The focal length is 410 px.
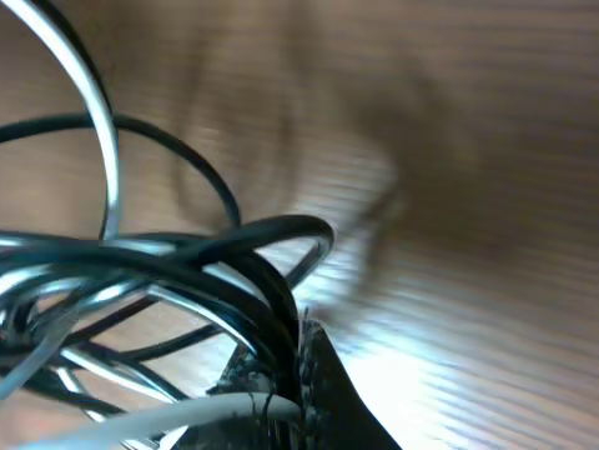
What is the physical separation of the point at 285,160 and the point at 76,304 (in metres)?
0.080

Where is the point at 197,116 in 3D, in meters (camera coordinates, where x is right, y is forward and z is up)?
(-0.038, 0.147, 0.040)

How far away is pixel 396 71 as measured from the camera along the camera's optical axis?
4.93 inches

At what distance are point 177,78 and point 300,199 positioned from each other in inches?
2.59

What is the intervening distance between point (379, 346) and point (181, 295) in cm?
7.6

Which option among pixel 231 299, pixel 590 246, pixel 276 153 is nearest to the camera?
pixel 231 299

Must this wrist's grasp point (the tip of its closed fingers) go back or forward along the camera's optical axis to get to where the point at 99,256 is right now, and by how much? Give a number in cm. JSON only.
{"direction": "back", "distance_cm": 1.7}

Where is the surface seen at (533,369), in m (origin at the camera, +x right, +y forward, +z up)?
(0.067, 0.120, -0.042)

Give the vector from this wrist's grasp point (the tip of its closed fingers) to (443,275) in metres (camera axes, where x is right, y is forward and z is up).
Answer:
(0.050, 0.031, 0.019)

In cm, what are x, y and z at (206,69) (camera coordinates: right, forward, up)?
(-3.4, 14.5, 5.6)

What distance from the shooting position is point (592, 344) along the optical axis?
4.55 inches

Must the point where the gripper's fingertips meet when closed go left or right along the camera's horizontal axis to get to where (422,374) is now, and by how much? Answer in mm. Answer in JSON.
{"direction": "right", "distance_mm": 45}

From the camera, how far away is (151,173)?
155mm

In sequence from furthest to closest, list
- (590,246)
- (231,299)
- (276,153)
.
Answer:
(276,153) > (590,246) > (231,299)

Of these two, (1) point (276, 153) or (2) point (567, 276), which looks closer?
(2) point (567, 276)

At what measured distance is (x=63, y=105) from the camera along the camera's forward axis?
0.547 feet

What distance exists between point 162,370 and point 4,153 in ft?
0.412

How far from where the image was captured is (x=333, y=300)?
0.137 meters

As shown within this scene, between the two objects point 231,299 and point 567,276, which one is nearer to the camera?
point 231,299

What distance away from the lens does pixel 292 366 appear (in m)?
0.084

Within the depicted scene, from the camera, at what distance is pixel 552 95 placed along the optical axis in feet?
0.373

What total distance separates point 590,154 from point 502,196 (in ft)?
0.077

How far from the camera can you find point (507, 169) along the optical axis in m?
0.118

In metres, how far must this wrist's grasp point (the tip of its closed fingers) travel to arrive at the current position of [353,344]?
0.048

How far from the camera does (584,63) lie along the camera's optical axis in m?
0.111

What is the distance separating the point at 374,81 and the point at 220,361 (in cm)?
11.3

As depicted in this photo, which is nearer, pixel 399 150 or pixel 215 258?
pixel 215 258
